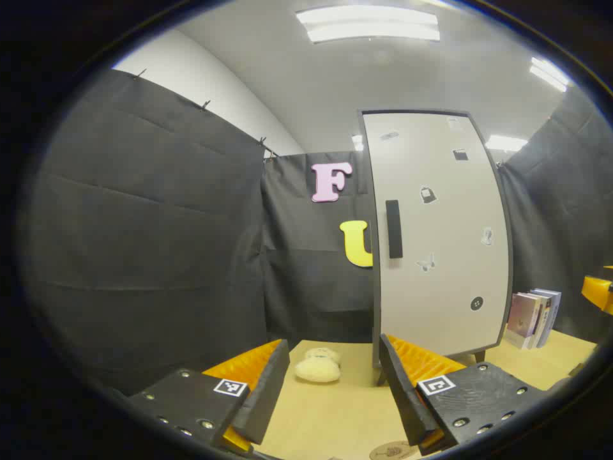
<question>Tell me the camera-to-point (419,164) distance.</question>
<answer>~470 millimeters.</answer>
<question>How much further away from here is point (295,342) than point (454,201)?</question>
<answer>~655 millimeters.</answer>
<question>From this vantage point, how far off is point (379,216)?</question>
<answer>~485 millimeters.</answer>
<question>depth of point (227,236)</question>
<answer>~1111 millimeters.</answer>
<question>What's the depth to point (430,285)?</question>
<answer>~408 millimeters.</answer>
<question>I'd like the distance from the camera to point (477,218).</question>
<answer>~379 millimeters.</answer>
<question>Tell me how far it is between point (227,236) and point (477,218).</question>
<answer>~1146 millimeters.</answer>
